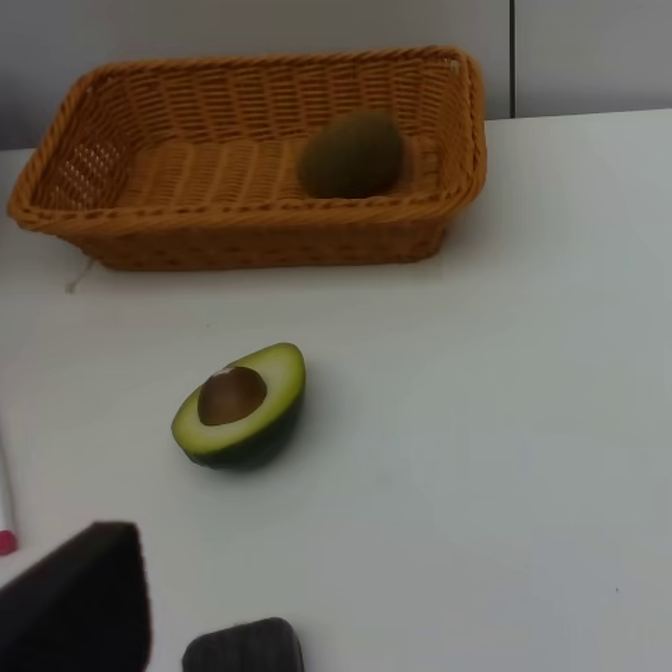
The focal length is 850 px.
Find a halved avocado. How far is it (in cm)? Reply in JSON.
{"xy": [240, 403], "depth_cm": 43.8}
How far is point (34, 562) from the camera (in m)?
0.43
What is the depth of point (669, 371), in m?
0.49
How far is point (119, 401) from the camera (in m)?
0.49
